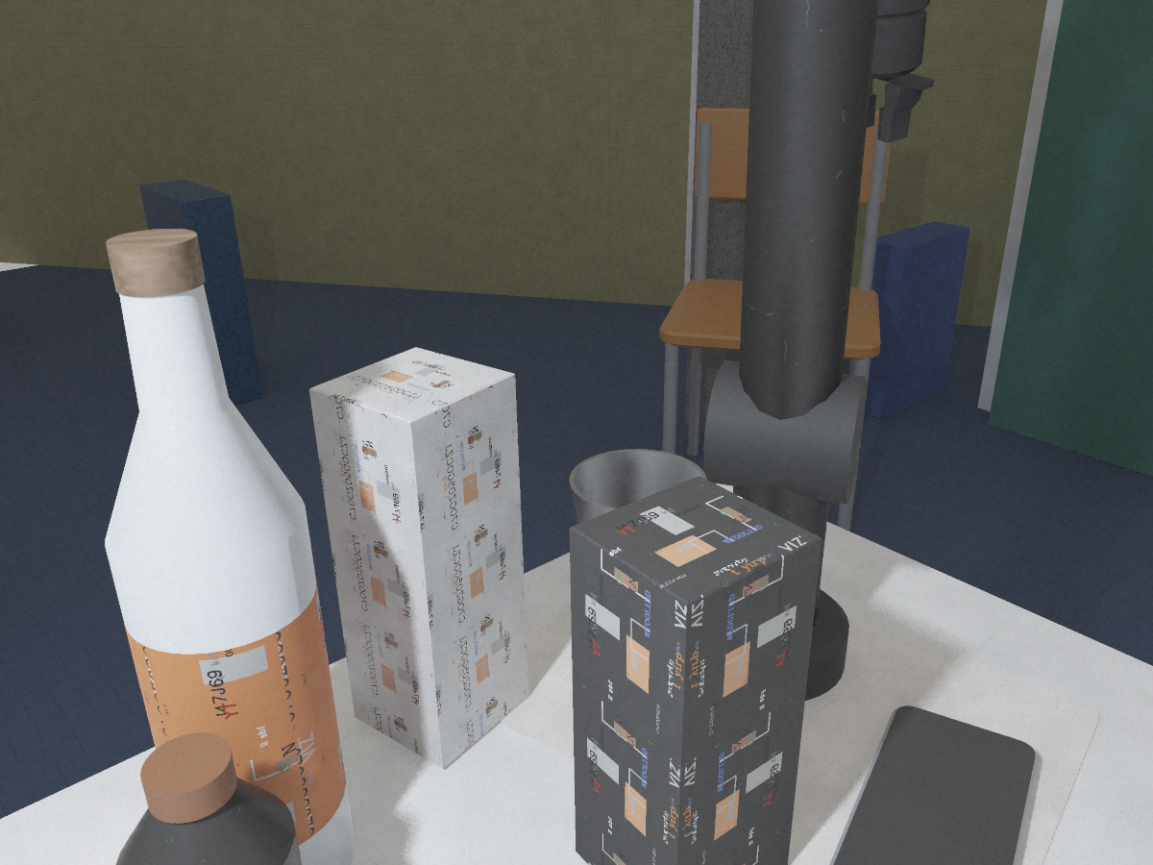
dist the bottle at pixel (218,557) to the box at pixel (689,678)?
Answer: 0.18 metres
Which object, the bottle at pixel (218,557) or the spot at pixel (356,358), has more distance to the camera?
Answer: The spot at pixel (356,358)
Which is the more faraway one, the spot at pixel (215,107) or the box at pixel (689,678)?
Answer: The spot at pixel (215,107)
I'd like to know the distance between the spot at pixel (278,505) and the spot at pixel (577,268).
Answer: 3.39 metres
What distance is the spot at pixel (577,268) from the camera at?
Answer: 3.71 metres
